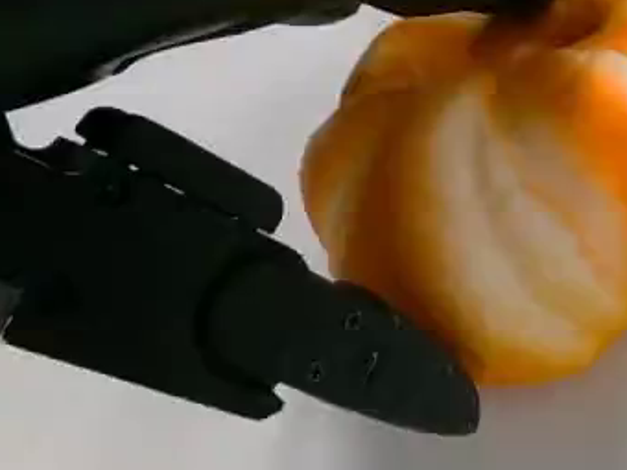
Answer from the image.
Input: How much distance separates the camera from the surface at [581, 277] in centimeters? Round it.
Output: 12
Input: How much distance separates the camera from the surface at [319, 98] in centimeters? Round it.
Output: 23
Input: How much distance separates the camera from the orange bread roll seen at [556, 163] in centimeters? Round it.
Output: 12
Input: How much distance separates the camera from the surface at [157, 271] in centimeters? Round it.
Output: 9
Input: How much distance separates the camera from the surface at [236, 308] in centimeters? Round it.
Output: 10
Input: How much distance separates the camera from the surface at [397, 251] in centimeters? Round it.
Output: 13
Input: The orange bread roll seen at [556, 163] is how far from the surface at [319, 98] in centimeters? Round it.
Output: 12
